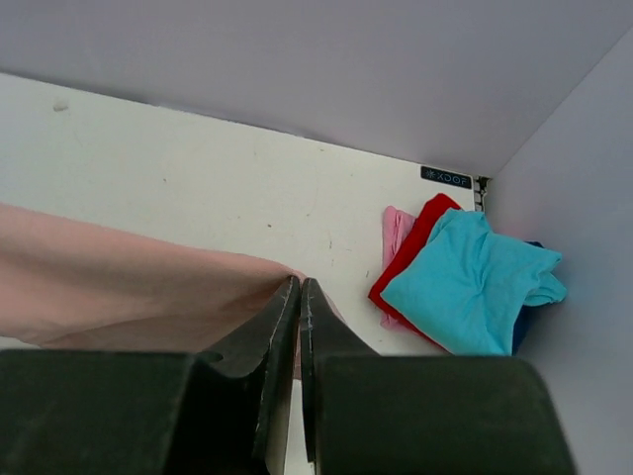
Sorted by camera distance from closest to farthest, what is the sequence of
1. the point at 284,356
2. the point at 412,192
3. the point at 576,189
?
the point at 284,356, the point at 576,189, the point at 412,192

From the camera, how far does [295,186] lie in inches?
28.79

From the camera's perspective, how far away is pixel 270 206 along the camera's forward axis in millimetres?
703

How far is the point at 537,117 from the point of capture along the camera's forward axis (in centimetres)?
67.3

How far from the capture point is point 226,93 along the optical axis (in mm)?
729

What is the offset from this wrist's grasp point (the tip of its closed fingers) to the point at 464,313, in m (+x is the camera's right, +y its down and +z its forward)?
(0.209, 0.079, 0.382)

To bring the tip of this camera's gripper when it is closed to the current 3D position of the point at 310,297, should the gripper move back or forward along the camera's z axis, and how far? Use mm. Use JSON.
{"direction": "back", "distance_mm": 29}

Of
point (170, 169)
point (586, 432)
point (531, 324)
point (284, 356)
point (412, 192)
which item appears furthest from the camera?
point (412, 192)

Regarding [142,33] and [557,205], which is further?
[142,33]

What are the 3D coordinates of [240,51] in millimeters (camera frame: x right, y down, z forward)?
(-128, -322, 648)

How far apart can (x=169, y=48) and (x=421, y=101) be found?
44.8 centimetres

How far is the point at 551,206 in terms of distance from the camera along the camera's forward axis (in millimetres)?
616

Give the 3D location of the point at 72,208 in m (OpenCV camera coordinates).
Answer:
(-0.409, -0.059, 0.643)

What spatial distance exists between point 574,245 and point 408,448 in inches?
24.91

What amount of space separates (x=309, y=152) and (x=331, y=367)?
2.513ft

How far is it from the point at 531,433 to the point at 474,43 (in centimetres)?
66.6

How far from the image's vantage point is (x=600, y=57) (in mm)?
565

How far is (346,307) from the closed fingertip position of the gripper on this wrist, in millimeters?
498

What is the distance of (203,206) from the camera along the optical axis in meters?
0.68

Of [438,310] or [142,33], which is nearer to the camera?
[438,310]

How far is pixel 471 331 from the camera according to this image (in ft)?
1.70

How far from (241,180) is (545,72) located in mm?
532

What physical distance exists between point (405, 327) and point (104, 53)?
28.05 inches

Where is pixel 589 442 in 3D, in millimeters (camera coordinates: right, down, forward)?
(329, 240, 462)

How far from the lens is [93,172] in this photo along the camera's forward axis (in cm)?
68.0

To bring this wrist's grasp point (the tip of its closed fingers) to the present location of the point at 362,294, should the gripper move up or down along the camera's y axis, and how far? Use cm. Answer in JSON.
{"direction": "down", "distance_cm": 6.9}

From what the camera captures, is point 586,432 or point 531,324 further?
point 531,324
